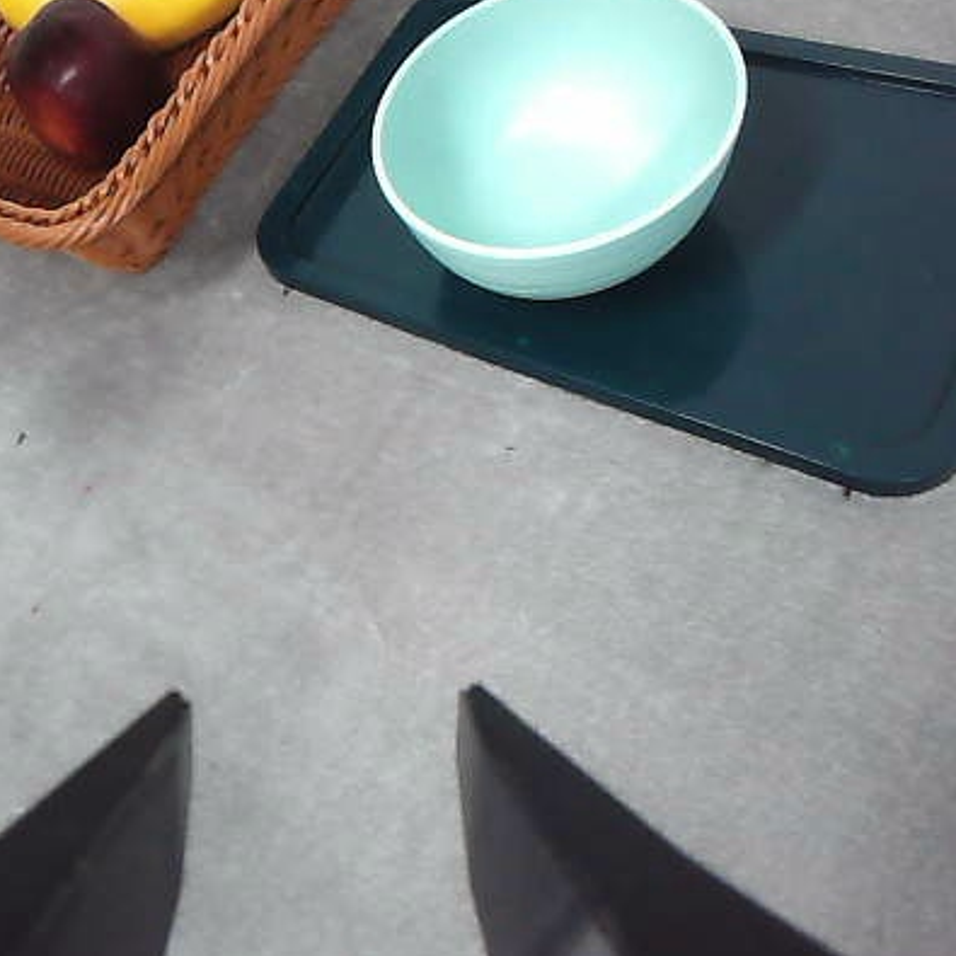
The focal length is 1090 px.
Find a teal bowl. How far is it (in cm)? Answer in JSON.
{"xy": [555, 134], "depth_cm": 40.9}
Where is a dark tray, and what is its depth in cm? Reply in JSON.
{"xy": [841, 315], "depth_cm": 35.4}
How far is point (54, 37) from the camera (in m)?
0.442
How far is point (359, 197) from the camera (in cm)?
44.6
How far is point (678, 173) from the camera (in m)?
0.374
